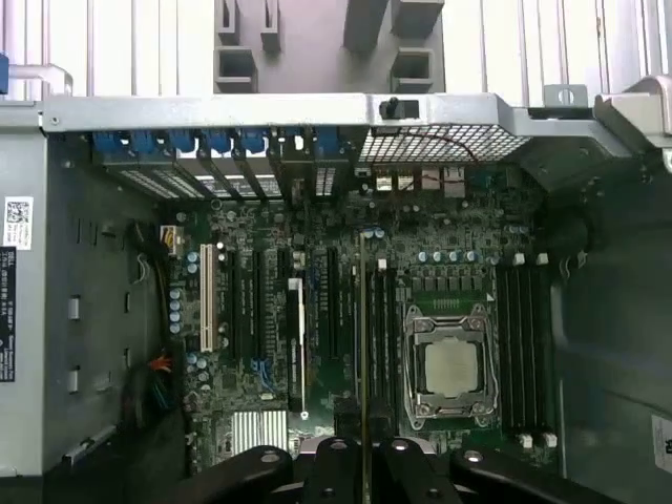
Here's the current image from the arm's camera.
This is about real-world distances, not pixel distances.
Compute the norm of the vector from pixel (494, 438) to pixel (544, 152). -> As the crow flies, pixel (494, 438) to pixel (544, 152) is 233 millimeters.
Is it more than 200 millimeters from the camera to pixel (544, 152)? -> yep
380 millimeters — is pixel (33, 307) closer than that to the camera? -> yep
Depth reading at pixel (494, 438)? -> In camera coordinates, pixel (494, 438) has a depth of 347 millimeters.
